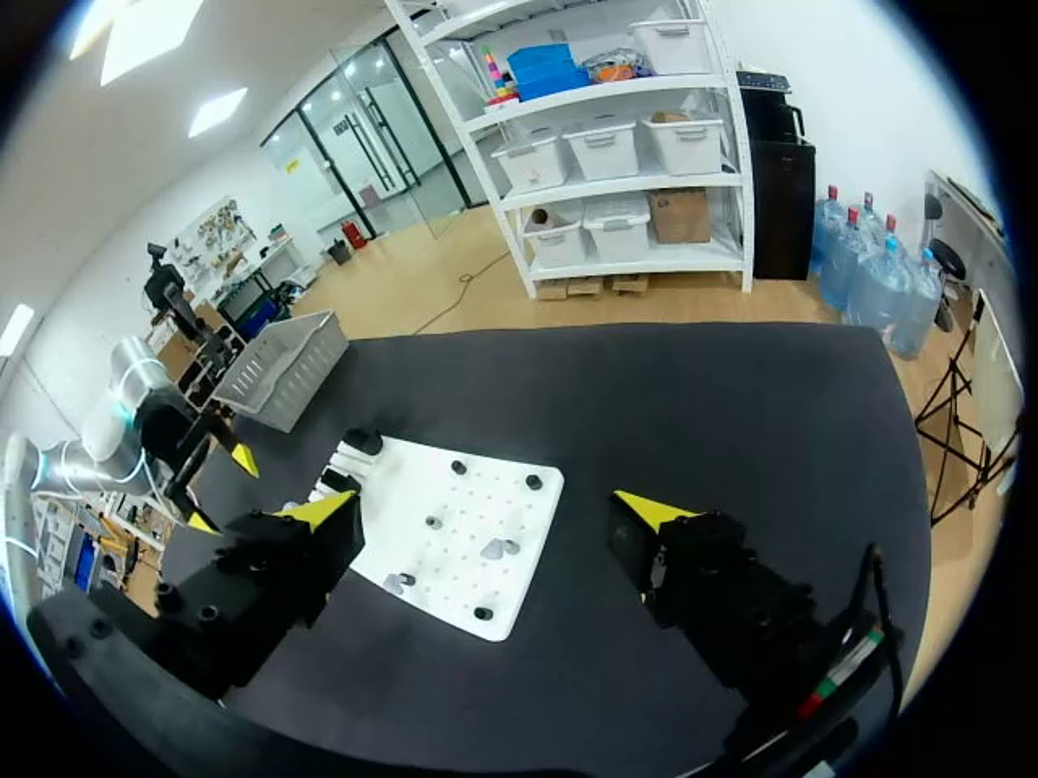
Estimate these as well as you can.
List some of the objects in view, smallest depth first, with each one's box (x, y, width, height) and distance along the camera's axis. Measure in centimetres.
1. white perforated board: [329, 438, 235, 204], 27.9 cm
2. gray plastic basket: [212, 311, 137, 122], 68.3 cm
3. white storage bin: [642, 112, 80, 63], 88.8 cm
4. white storage bin: [563, 115, 76, 65], 107.6 cm
5. white metal shelf: [501, 159, 242, 52], 108.3 cm
6. white storage bin: [491, 128, 78, 63], 123.8 cm
7. white metal shelf: [529, 229, 215, 51], 127.6 cm
8. cardboard box: [647, 188, 65, 55], 129.8 cm
9. white storage bin: [582, 193, 68, 70], 133.0 cm
10. white storage bin: [522, 207, 65, 60], 151.3 cm
11. cardboard box: [611, 274, 38, 19], 153.8 cm
12. cardboard box: [568, 277, 35, 20], 167.5 cm

